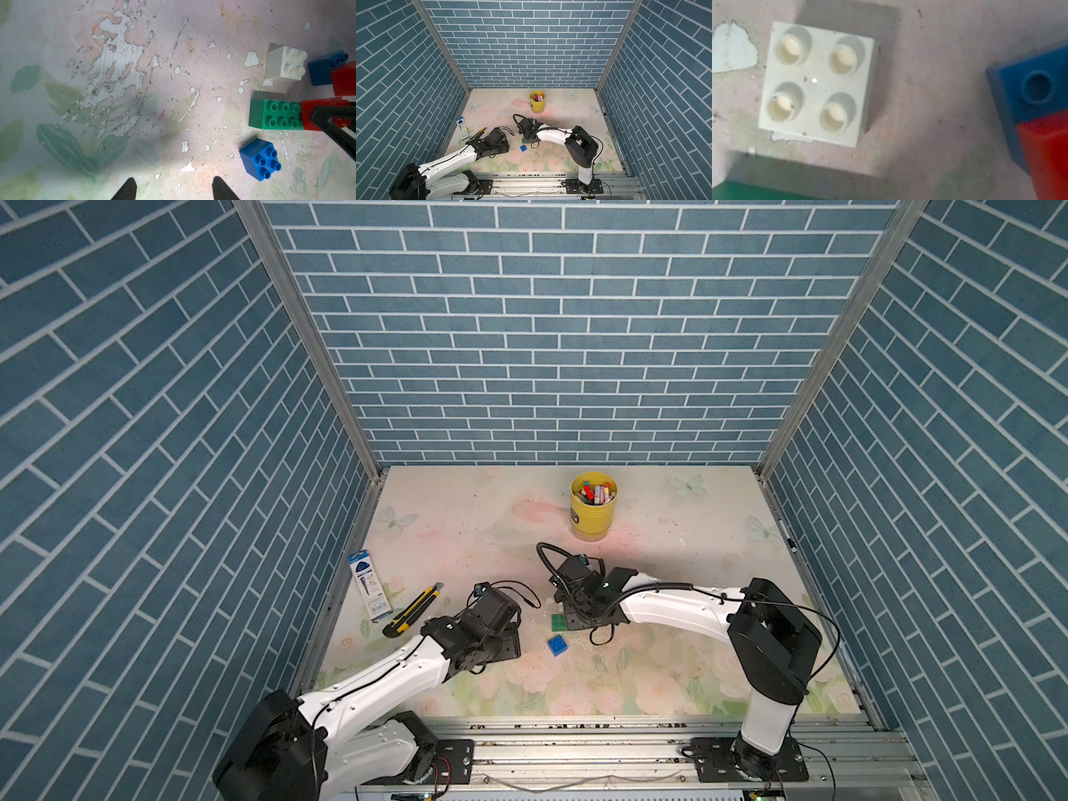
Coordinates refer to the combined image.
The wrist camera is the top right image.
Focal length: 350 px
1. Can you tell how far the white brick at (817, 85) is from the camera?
10.8 cm.
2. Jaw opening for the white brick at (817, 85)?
3.2 cm.
